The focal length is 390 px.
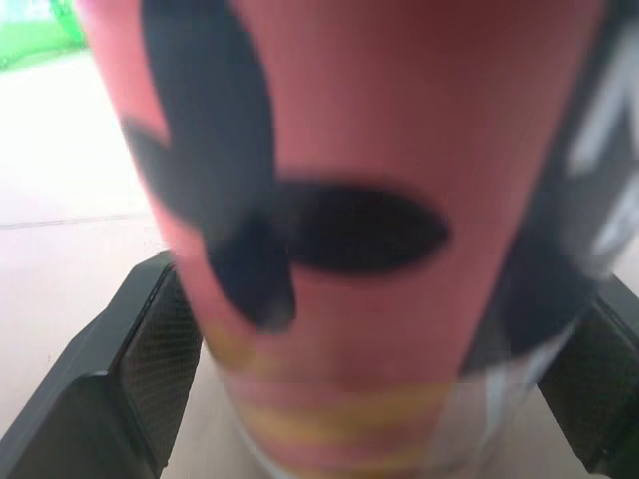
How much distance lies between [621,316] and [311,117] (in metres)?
0.058

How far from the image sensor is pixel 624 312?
6.0 cm

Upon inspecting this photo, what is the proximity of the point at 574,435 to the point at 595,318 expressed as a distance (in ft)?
0.069

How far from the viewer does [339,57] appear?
0.098 ft

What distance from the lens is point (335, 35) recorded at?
0.094 ft

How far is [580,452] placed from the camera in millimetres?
64

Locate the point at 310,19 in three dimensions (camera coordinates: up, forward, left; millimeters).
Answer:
(16, 29, 1)

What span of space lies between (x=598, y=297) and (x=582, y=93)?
4.1 centimetres

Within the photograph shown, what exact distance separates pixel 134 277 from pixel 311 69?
0.171 ft

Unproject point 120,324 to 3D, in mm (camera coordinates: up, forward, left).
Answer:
(-13, 59, 30)

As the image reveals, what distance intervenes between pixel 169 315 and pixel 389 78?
5.5 cm

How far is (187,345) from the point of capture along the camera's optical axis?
0.073m

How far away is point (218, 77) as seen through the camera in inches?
1.45

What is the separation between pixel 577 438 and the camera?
0.065 m

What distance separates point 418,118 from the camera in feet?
0.108

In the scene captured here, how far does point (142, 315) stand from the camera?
0.200 feet

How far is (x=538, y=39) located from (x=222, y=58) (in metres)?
0.026

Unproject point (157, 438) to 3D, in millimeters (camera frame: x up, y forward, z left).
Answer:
(-32, 63, 26)

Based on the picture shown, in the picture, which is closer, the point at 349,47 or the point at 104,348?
the point at 349,47

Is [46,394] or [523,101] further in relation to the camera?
[46,394]

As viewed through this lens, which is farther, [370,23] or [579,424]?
[579,424]
